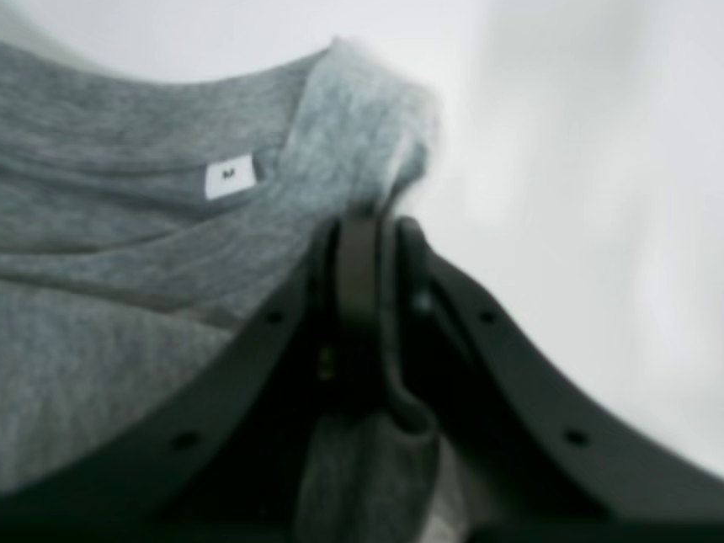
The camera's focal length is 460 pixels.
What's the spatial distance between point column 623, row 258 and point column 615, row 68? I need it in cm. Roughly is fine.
roughly 7 centimetres
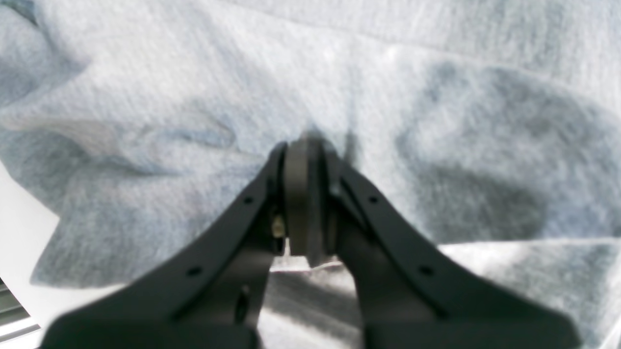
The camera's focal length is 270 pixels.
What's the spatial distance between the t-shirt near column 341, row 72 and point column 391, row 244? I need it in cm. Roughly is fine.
roughly 8 centimetres
